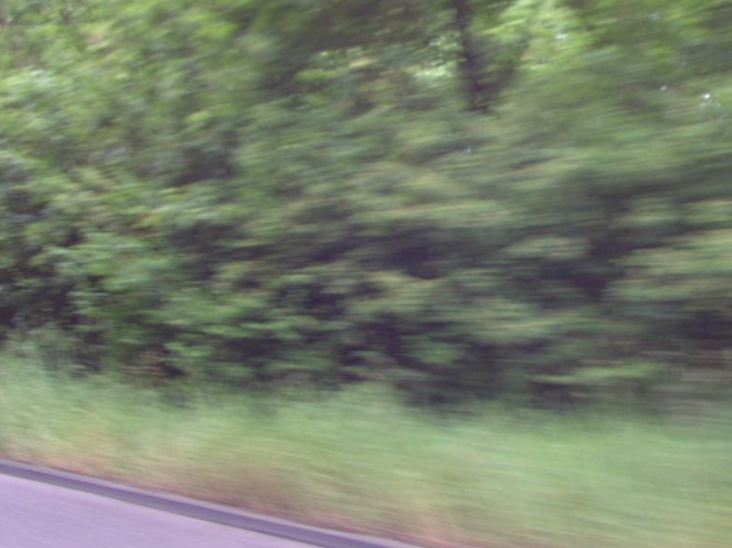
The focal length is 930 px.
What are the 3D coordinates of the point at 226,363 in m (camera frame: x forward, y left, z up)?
(9.63, 1.41, -0.90)

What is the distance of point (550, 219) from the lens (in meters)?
7.78

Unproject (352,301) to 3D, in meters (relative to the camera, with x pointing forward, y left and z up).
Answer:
(9.17, 0.11, -0.26)

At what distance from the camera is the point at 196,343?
33.0 feet

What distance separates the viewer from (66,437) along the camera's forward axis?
9.49 metres

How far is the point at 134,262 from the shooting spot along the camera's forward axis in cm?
993

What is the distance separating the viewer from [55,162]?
13158 mm

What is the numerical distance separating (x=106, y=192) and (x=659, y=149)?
7336mm

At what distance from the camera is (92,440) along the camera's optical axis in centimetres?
907

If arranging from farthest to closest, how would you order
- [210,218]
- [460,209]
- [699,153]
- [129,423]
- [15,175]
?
1. [15,175]
2. [210,218]
3. [129,423]
4. [460,209]
5. [699,153]

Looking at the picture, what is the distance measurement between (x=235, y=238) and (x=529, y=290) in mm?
4014

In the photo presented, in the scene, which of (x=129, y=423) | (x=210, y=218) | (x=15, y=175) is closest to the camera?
(x=129, y=423)

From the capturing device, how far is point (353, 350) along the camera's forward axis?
9401 mm

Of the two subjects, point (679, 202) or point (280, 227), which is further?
point (280, 227)

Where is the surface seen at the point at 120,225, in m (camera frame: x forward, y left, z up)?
(11.53, 2.94, 0.57)

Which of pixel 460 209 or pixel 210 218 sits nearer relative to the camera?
pixel 460 209

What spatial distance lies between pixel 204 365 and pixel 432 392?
2669 mm

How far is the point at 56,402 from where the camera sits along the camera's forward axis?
10028mm

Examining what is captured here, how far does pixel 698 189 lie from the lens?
22.9 ft

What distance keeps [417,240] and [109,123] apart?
5493mm

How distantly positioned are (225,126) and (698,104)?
5959 millimetres

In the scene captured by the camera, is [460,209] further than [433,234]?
No

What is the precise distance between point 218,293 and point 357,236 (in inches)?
84.7
